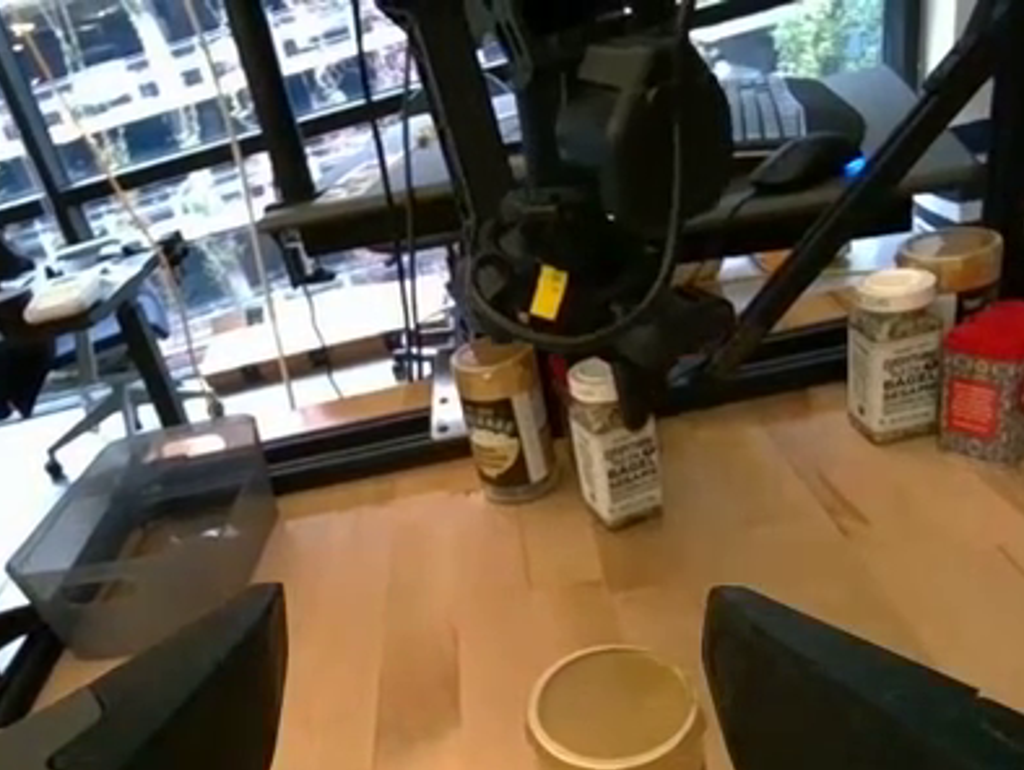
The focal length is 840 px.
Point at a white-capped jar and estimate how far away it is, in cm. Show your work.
Pixel: (892, 321)
Opposite edges: (895, 271), (895, 438)
Apparent span = 438 - 271 = 167 px
Actual span: about 10.9 cm
Depth = focal length * actual span / apparent span = 840 * 10.9 / 167 = 54.8 cm
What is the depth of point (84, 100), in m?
3.17
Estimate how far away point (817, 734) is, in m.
0.08
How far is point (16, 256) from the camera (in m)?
2.35
